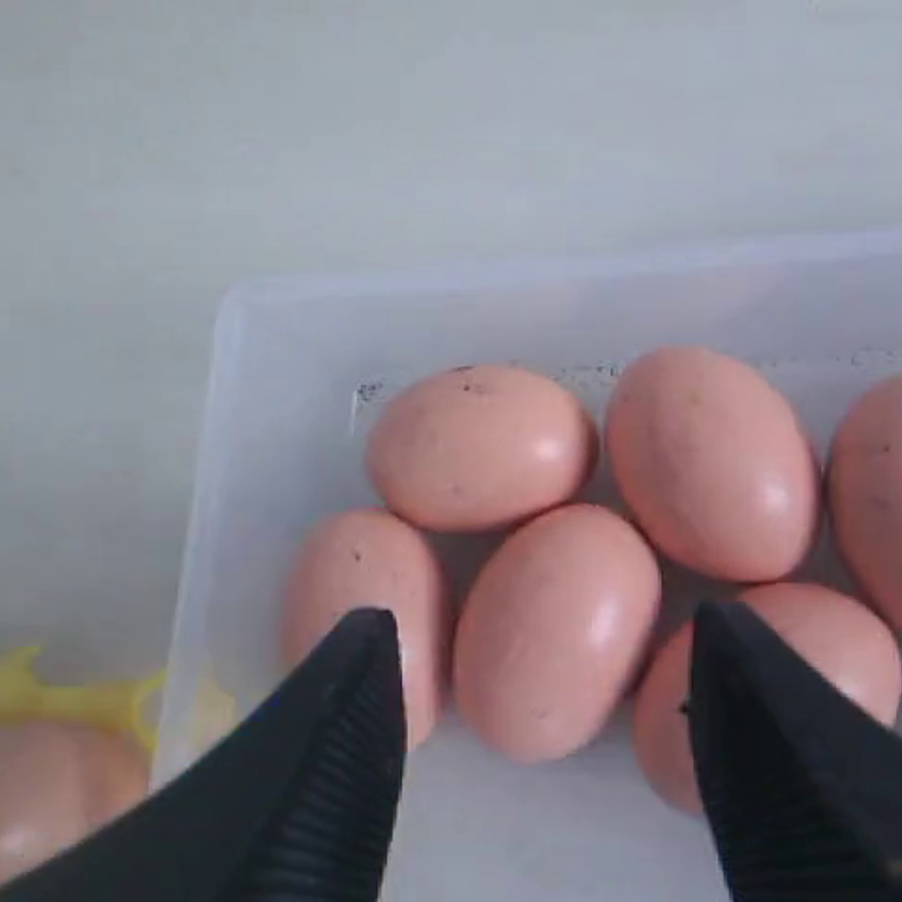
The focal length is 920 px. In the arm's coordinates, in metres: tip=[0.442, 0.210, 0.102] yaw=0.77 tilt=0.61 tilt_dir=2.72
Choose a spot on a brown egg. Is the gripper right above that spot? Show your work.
Brown egg: pixel (562, 606)
Spot straight below the gripper: (625, 651)
Offset right in the image ≈ -0.012 m
Offset up in the image ≈ 0.009 m
Image right, in the arm's axes = (cos(yaw), sin(yaw)) = (cos(0.77), sin(0.77)) = (0.718, 0.696)
Image up, in the arm's axes = (-sin(yaw), cos(yaw)) = (-0.696, 0.718)
Move = offset right · image right + offset up · image up = -0.012 · (0.718, 0.696) + 0.009 · (-0.696, 0.718) = (-0.015, -0.002) m
Goal = tip + move = (0.442, 0.210) + (-0.015, -0.002) = (0.427, 0.208) m
Distance to move = √((-0.015)² + (-0.002)²) = 0.015 m
Lined up (within 0.02 m)? 0.015 < 0.02, so yes
